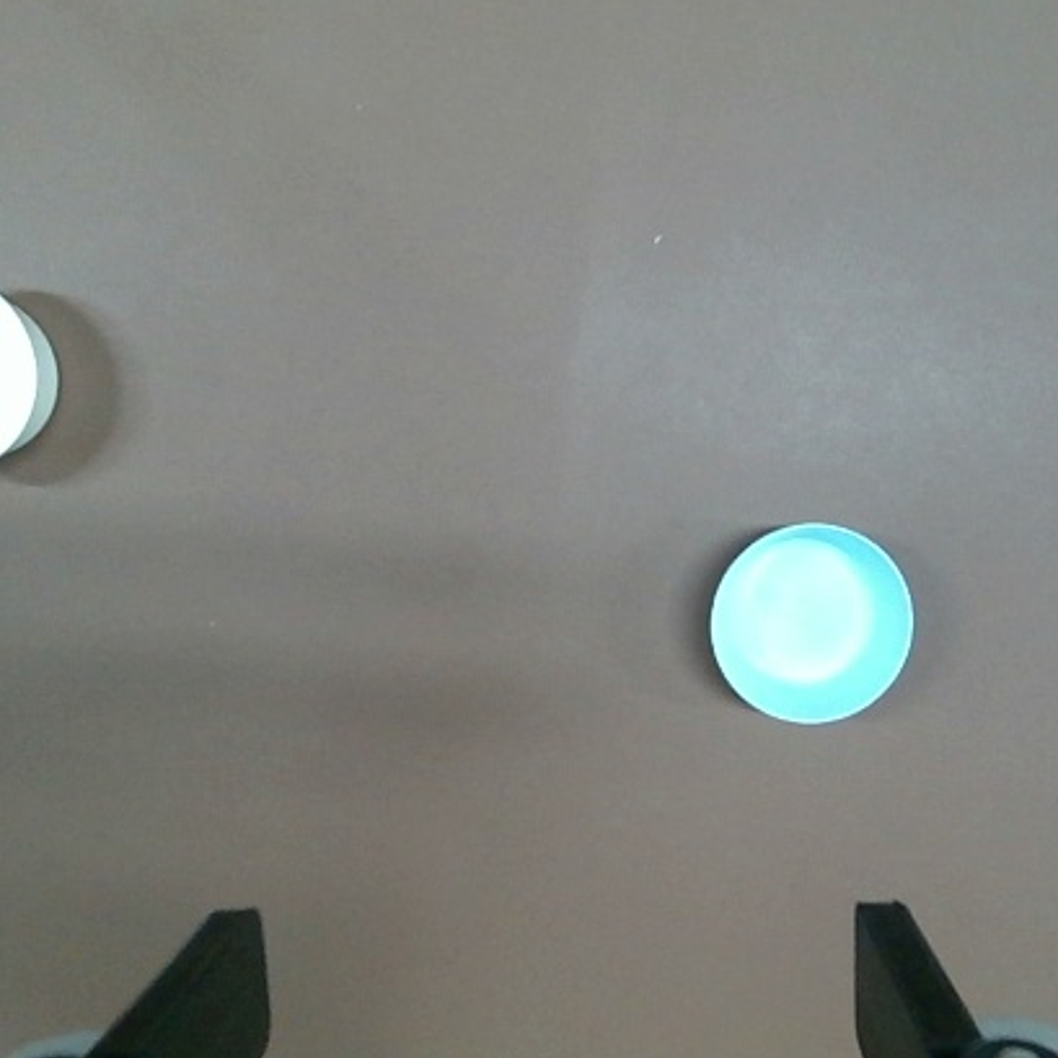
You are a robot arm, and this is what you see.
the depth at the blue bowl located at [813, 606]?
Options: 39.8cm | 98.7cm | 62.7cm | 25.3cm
62.7cm
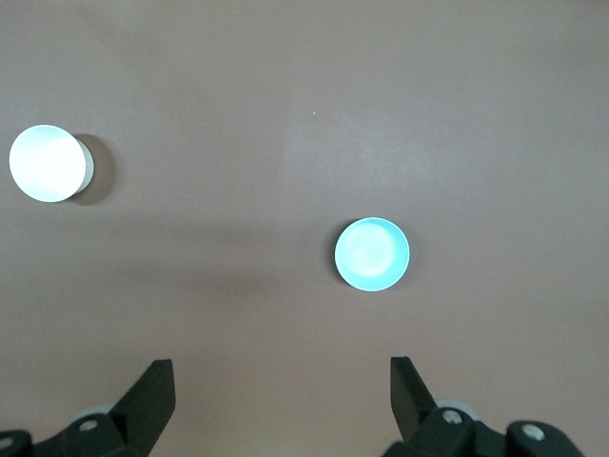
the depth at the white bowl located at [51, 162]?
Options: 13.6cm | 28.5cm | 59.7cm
59.7cm
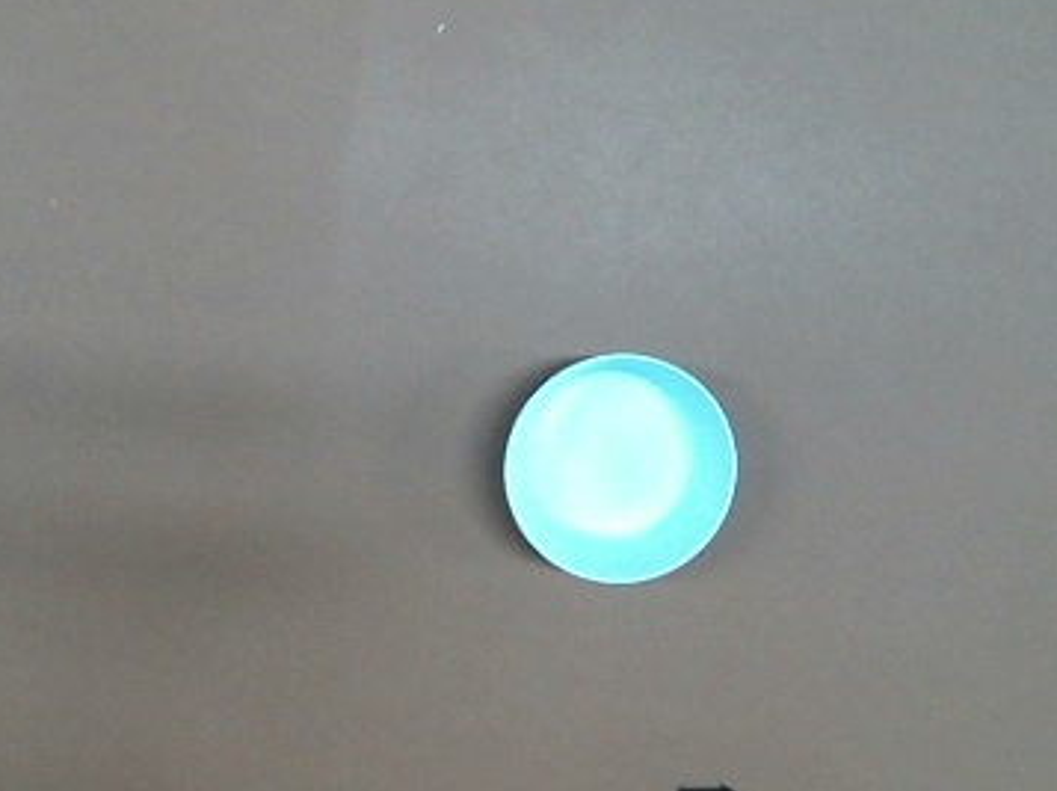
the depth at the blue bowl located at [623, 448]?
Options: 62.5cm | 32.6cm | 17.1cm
62.5cm
